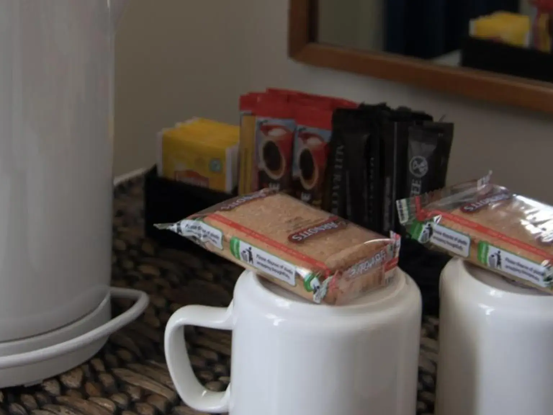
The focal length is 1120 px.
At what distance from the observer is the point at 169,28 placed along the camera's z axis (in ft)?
3.80

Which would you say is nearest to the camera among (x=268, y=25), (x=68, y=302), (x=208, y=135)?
(x=68, y=302)

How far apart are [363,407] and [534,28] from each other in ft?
1.37

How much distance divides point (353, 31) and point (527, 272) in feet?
1.46

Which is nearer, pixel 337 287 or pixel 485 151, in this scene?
pixel 337 287

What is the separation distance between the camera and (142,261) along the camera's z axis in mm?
886

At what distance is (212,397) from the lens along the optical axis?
2.18 ft

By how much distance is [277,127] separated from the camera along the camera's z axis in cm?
86

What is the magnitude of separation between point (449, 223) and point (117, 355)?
0.83 feet

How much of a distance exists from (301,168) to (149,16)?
38 cm

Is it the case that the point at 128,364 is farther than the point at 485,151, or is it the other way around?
the point at 485,151

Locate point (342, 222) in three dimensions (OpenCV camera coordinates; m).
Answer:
(0.04, 0.01, 0.65)

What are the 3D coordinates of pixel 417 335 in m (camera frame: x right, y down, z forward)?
(0.08, 0.07, 0.62)

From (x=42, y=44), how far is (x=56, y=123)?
0.17 ft

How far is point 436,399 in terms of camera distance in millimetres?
663

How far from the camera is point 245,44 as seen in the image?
3.66 feet

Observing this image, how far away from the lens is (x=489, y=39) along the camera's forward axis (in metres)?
0.92

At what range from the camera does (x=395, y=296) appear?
0.61 m

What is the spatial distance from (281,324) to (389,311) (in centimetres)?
6

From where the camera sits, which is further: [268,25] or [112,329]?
[268,25]

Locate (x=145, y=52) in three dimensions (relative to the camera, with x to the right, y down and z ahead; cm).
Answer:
(-14, -16, 118)

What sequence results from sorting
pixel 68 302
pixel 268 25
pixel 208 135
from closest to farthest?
pixel 68 302 < pixel 208 135 < pixel 268 25

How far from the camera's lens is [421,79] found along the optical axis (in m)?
0.96
